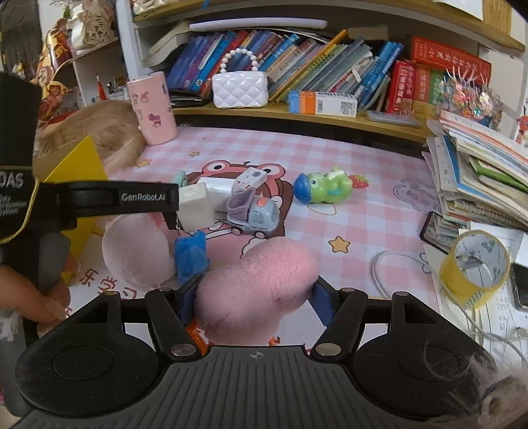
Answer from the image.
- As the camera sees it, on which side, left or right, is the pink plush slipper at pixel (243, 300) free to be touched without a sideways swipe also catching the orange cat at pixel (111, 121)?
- Right
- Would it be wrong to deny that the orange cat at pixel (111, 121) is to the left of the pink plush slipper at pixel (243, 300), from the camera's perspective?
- Yes
